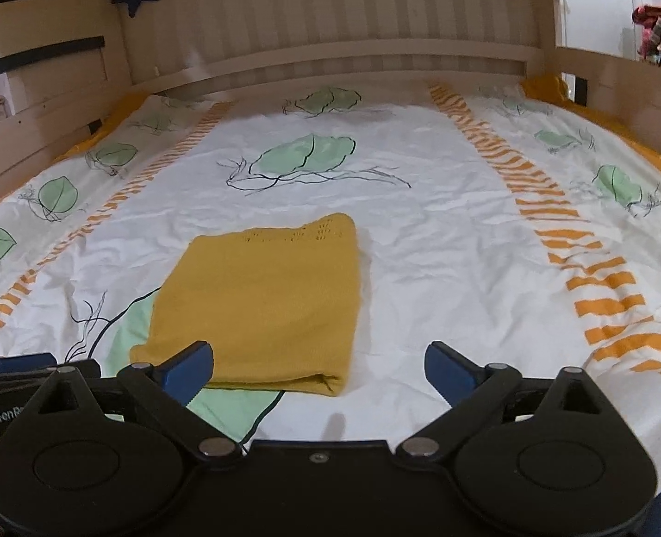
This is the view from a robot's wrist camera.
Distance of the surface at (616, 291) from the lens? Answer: Looks like 261 mm.
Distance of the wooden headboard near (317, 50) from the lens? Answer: Looks like 1145 mm.
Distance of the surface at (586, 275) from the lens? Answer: Looks like 287 mm.
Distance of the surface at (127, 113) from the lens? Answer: Looks like 1074 mm.
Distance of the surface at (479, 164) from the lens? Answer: Looks like 554 mm.
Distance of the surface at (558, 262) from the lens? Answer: Looks like 322 mm.
